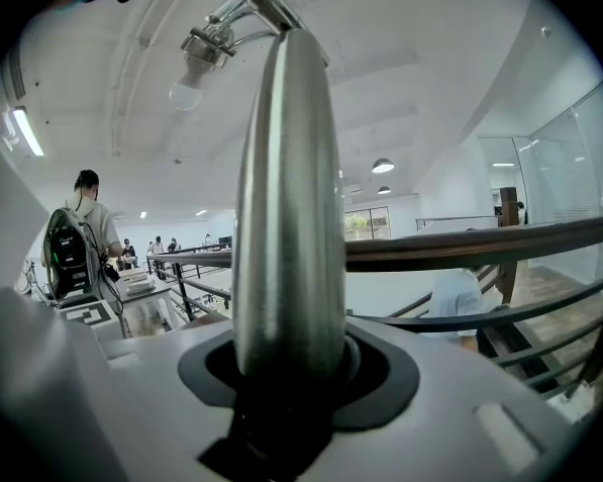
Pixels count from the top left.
Which one is closer to the lens, point (x=407, y=122) or point (x=446, y=238), in this image?
point (x=446, y=238)

hey which is further back, point (x=349, y=145) or point (x=237, y=128)
point (x=349, y=145)

Quick one: depth of point (x=198, y=139)?
2.81m

What's the distance to point (x=434, y=268) from the camera position?
0.26m

